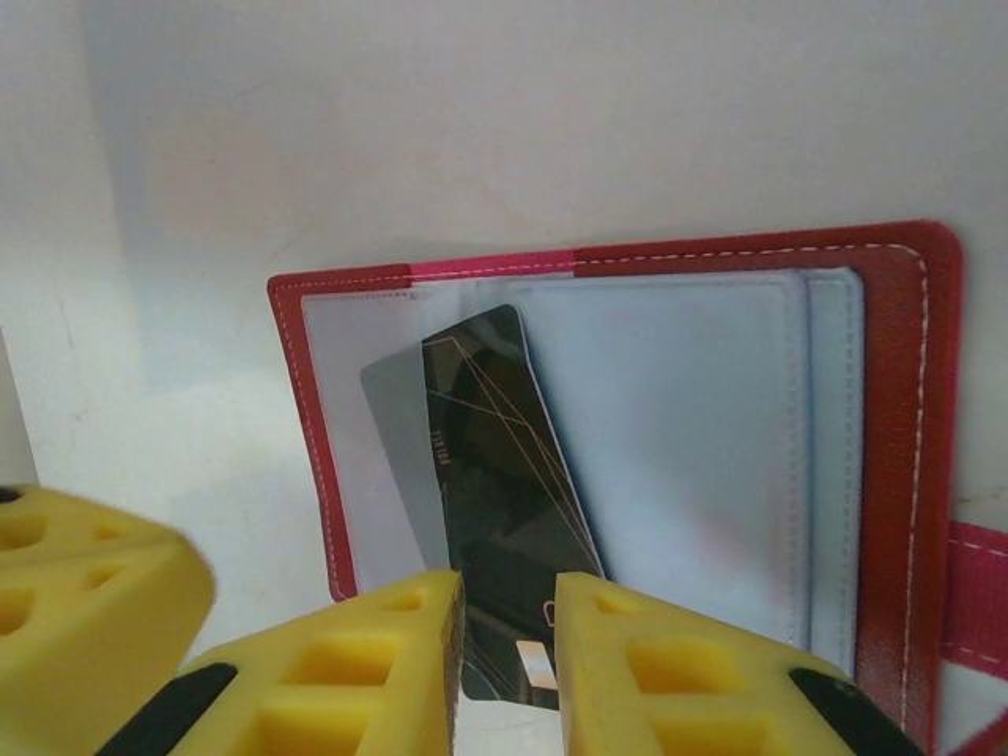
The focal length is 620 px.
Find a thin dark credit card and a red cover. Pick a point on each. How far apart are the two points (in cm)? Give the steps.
Thin dark credit card: pixel (515, 528), depth ≈ 13.0 cm
Red cover: pixel (907, 263), depth ≈ 8.2 cm
Difference in the image plane ≈ 6.9 cm
Depth difference = 13.0 - 8.2 = 4.8 cm
Distance = sqrt(difference in the image plane^2 + depth difference^2) = sqrt(6.9^2 + 4.8^2) = 8.4 cm
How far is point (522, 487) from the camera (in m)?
0.127
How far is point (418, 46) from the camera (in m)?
0.133
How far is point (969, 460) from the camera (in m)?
0.082
